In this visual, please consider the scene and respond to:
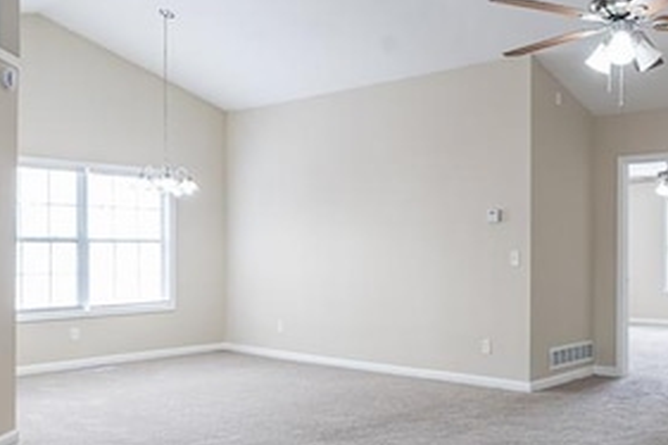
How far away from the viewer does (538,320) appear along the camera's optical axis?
252 inches

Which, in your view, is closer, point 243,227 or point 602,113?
point 602,113

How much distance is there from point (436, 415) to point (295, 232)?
12.3ft

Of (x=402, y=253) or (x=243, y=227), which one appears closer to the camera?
(x=402, y=253)

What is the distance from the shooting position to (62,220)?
28.4ft

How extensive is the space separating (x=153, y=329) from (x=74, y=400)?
2.50 metres

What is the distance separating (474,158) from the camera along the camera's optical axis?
270 inches

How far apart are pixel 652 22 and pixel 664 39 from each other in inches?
113

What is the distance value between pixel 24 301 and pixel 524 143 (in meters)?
5.36

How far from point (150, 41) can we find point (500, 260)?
4.43m

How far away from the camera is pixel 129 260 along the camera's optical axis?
9.13 m

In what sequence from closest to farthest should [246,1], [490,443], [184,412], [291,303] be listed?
[490,443] → [184,412] → [246,1] → [291,303]

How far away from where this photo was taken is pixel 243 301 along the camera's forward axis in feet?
31.3

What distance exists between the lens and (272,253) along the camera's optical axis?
29.9 feet

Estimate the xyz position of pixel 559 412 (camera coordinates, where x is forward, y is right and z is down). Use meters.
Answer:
(5.35, 1.72, 1.45)

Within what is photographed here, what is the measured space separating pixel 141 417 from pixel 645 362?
5.16 m

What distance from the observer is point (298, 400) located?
624cm

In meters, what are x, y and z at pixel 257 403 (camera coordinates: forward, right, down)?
(6.21, -0.59, 1.49)

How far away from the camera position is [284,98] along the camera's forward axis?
8.95 meters

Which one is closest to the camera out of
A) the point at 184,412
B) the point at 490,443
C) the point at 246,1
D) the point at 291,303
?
the point at 490,443

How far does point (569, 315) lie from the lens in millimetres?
6775

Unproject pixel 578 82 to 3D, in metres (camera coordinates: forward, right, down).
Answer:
(6.74, 2.28, -1.31)

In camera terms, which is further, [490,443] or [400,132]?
[400,132]
